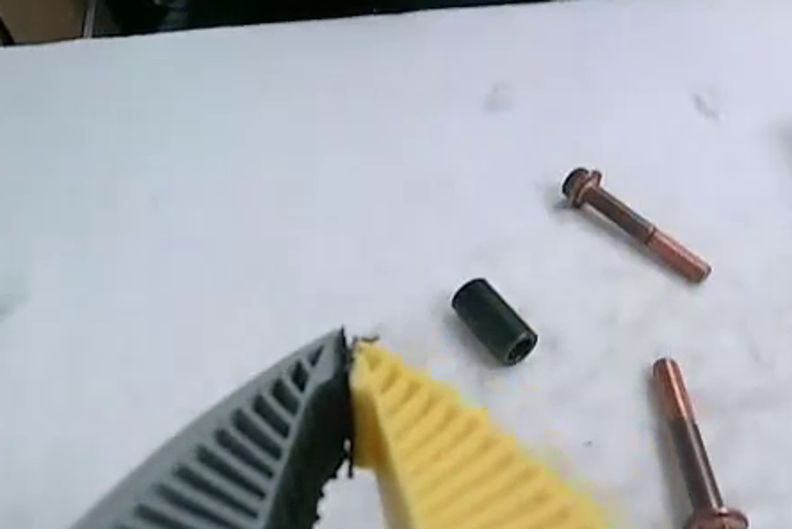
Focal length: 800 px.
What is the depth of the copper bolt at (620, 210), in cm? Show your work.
True size ≈ 7.2 cm
Opposite edges: (567, 176), (710, 269)
Size in pixels = √((710 - 567)² + (269 - 176)²) = 171 px
Depth = focal length · true size / size in pixels = 800 · 7.2 / 171 = 33.7 cm
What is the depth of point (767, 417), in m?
0.29
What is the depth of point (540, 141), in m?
0.40
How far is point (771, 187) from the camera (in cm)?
37.1
